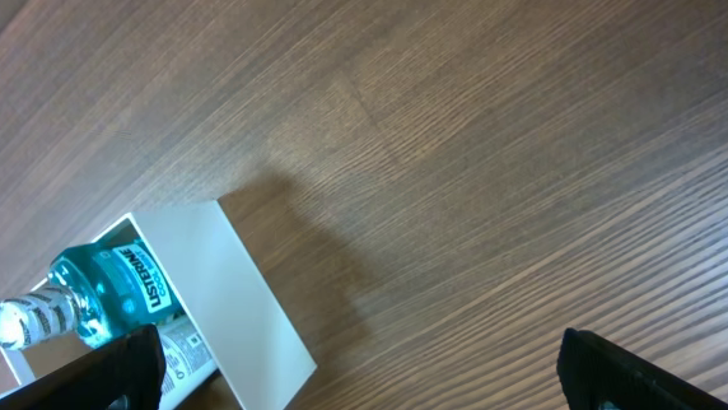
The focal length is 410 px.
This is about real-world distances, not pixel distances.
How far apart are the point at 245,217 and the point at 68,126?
227mm

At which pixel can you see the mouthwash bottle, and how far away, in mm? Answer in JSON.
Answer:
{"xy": [102, 290], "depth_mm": 276}

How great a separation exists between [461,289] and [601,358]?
264 millimetres

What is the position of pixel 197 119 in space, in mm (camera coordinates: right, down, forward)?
(-157, -81, 391)

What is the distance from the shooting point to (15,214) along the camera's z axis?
0.47m

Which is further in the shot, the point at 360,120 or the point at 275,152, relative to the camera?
the point at 275,152

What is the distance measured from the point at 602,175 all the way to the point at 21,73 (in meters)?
0.58

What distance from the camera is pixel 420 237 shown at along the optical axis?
344mm

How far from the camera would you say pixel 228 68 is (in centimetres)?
37.7

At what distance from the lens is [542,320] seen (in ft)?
1.06

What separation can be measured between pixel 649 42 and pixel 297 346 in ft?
1.21

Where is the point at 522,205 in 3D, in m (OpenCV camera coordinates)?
(0.124, 0.000, 0.319)

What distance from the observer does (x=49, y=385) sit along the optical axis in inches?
2.57

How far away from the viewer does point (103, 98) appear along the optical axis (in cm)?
42.0

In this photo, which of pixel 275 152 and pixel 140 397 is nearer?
pixel 140 397

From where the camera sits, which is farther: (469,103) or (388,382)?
(388,382)

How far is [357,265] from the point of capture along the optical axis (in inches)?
14.21

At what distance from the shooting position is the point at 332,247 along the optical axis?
14.40 inches
